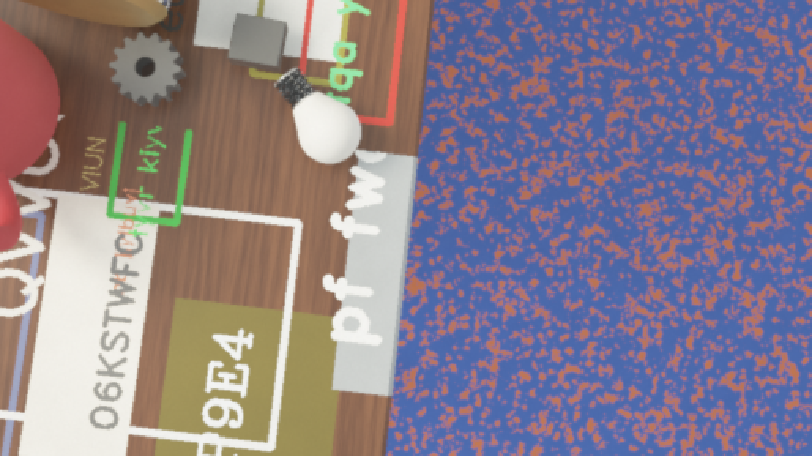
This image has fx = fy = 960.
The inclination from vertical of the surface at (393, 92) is 90°.
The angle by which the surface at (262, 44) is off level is 0°.
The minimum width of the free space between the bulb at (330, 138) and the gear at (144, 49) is 4 cm.
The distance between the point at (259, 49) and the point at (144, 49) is 5 cm.
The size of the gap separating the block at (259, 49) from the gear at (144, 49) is 2 cm.
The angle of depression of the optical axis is 86°.
